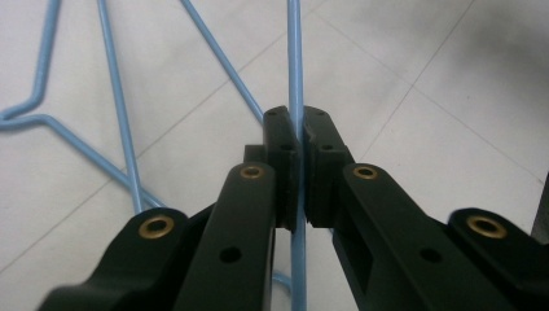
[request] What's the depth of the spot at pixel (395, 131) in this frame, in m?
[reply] 0.181 meters.
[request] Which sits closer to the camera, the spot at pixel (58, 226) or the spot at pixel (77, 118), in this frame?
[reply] The spot at pixel (58, 226).
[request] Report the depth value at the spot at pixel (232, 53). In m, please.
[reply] 0.181 meters.
